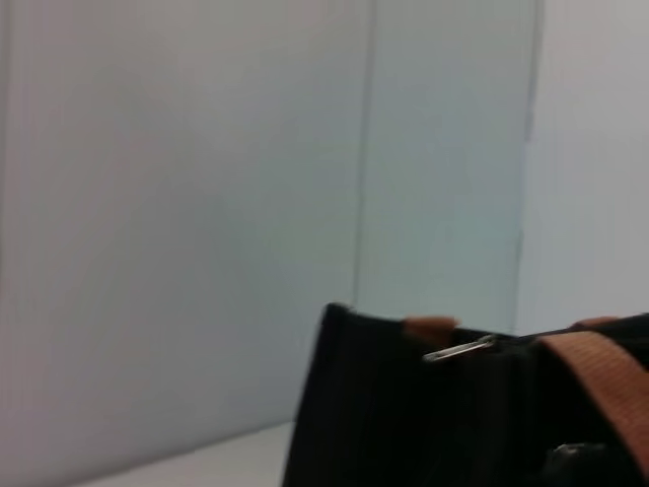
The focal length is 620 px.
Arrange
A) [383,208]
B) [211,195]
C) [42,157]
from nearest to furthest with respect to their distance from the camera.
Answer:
1. [42,157]
2. [211,195]
3. [383,208]

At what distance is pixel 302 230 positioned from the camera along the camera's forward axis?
2.230 ft

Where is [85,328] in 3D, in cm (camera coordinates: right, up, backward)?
(-19.3, -6.8, -51.8)

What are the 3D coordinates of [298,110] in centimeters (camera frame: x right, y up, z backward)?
(-2.0, 14.5, -65.7)

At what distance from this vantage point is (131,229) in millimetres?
539

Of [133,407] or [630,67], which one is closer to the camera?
[133,407]

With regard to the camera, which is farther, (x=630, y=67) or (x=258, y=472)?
(x=630, y=67)

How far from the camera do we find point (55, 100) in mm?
482

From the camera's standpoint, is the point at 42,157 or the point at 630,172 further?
the point at 630,172

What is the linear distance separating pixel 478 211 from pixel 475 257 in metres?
0.068

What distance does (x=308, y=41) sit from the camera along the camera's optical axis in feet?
2.153

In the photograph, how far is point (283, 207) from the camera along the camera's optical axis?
656 millimetres

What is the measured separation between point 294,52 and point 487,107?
0.385m

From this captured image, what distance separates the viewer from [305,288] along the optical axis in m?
0.691

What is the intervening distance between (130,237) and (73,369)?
4.67 inches

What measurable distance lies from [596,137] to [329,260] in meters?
0.497

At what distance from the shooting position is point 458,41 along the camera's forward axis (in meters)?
0.849

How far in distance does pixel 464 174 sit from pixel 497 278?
0.190m

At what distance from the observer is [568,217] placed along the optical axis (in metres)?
0.961

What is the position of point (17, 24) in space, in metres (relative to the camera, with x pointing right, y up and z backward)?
(-0.220, 0.163, -0.457)

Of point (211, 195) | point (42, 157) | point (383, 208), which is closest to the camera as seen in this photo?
point (42, 157)

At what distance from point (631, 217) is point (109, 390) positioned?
76.2 centimetres

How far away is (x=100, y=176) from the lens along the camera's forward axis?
51.4 cm
